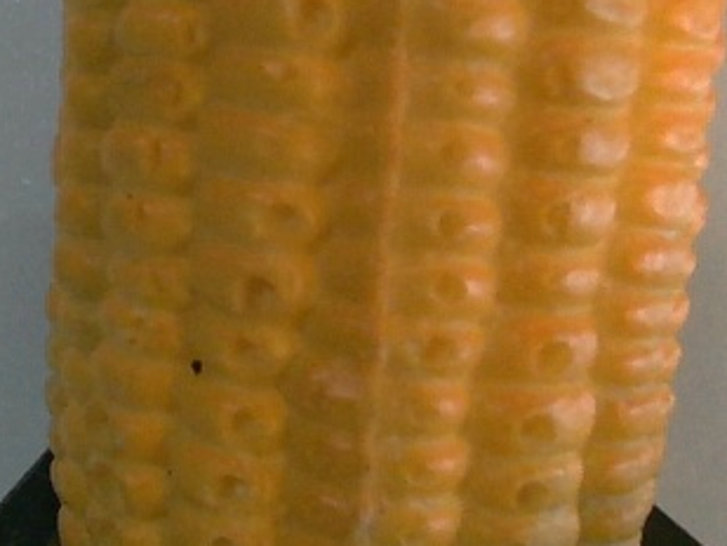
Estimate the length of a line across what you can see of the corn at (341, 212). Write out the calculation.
Actual size ~ 4.4 cm
Edge pixels: (58, 204), (700, 224)
Size in pixels = sqrt((700 - 58)**2 + (224 - 204)**2) = 642 px
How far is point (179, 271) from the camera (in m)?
0.062
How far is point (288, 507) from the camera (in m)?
0.062
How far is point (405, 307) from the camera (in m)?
0.059
